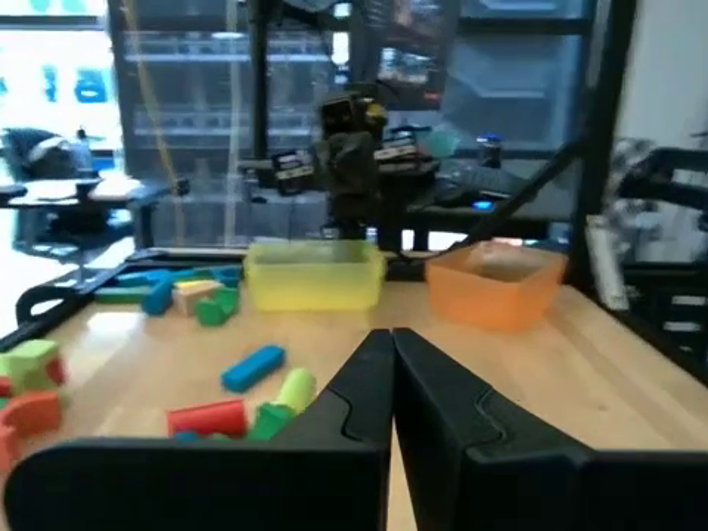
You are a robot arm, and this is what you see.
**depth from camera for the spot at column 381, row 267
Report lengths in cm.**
About 63.1 centimeters.

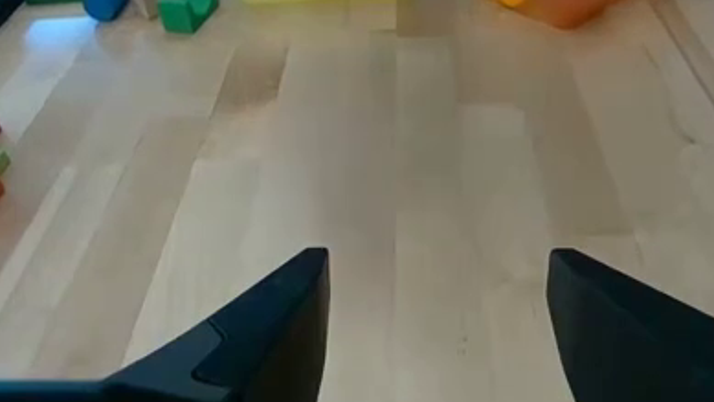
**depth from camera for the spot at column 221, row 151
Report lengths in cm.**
About 42.1 centimeters.

